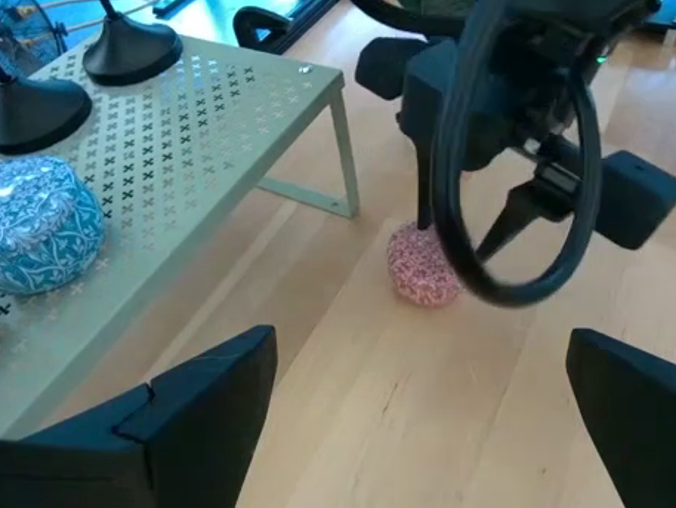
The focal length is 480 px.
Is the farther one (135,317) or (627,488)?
(135,317)

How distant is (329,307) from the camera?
0.369 m

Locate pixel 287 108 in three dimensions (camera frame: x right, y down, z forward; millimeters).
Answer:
(-30, -89, 298)

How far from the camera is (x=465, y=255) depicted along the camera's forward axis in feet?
0.537

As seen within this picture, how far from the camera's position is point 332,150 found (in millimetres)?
480

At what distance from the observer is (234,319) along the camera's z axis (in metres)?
0.376

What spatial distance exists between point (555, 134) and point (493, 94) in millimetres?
33

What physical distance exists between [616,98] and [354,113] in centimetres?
26.8

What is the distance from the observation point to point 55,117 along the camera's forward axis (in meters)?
0.305

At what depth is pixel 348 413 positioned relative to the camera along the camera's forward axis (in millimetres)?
314

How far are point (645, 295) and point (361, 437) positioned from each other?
22.7 centimetres

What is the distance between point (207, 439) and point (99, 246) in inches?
7.65

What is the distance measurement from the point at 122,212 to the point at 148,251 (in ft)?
0.117

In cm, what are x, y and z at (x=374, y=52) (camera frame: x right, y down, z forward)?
(2.3, -12.1, 29.0)

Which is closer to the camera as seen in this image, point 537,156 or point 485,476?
point 537,156

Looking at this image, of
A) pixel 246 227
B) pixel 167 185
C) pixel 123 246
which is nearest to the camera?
pixel 123 246

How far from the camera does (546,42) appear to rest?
203mm

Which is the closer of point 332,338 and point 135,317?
point 135,317

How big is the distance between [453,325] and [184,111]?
230 mm

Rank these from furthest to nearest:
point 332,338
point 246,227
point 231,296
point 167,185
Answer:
1. point 246,227
2. point 231,296
3. point 332,338
4. point 167,185

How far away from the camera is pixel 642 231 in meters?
0.214

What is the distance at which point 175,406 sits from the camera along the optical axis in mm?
69

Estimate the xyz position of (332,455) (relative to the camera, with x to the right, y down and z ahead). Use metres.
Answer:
(-0.003, 0.127, 0.300)
